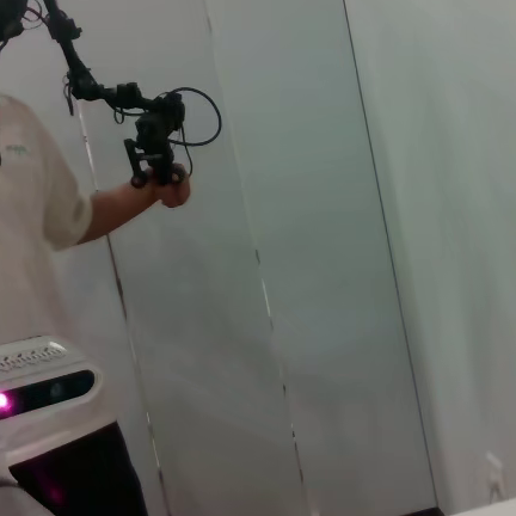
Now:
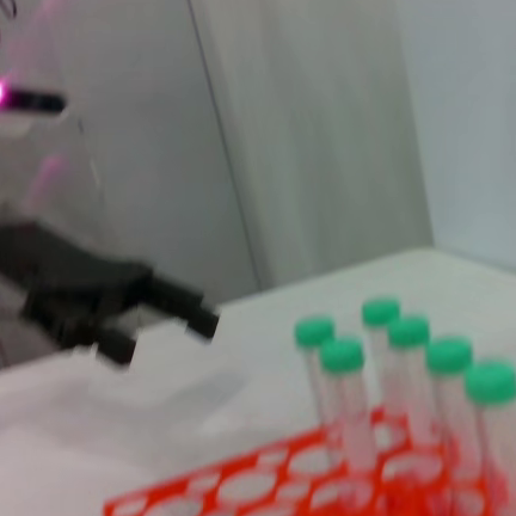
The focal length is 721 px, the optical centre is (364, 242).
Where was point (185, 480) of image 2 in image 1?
out of view
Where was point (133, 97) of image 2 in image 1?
[310, 241]
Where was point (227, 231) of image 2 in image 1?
[396, 380]
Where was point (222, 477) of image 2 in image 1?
out of view
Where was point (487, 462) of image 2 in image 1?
out of view
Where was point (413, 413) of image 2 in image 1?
out of view
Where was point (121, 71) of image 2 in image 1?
[301, 216]
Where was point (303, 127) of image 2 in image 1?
[484, 282]
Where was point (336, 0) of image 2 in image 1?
out of view
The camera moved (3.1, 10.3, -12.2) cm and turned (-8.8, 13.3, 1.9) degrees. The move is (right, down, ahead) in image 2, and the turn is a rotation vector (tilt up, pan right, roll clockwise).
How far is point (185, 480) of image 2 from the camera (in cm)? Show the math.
Match in image 1: out of view, so can't triangulate
Estimated depth: about 37.5 cm
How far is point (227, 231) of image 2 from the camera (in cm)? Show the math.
Match in image 1: (396, 380)
Lens distortion: small
Corrected for the turn = (396, 380) rotated by (8.8, -13.3, -1.9) degrees = (230, 270)
Disparity in y = 270 - 231 = 39 px
Pixels from centre = 270 - 242 = 28 px
Depth = (focal length * move down - pixels from centre * move ahead) / disparity = (721 * 10.3 - 28 * (-12.2)) / 39 = (7426.3 - (-341.6)) / 39 = 7767.9 / 39 = 199.2 cm
